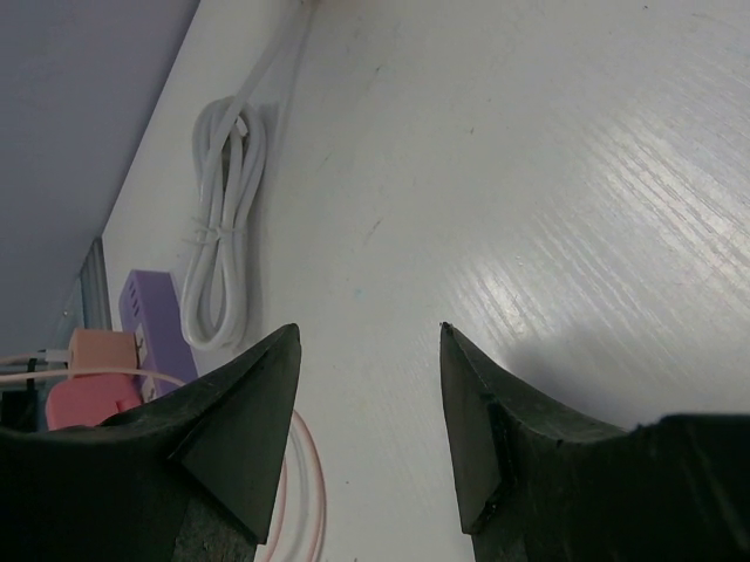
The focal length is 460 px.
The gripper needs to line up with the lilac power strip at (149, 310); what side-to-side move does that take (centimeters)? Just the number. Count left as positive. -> 19.1
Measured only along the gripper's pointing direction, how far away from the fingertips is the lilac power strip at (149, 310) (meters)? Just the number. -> 0.141
